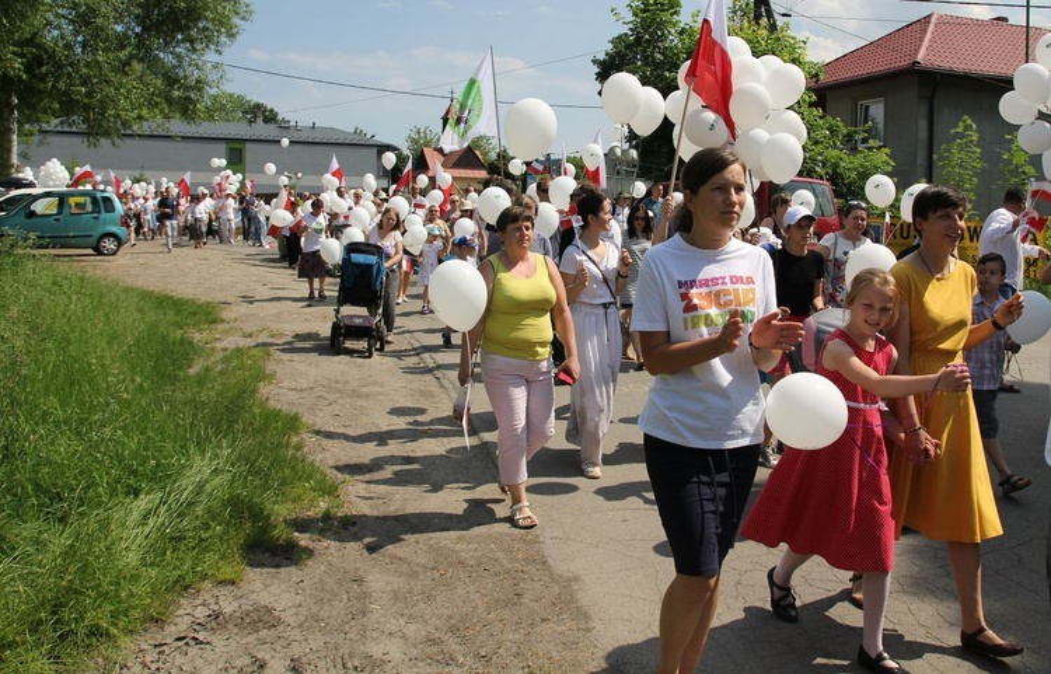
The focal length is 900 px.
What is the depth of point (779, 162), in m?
5.613
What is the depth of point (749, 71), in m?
6.238
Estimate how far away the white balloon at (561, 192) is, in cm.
939.1
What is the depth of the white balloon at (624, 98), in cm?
680.9
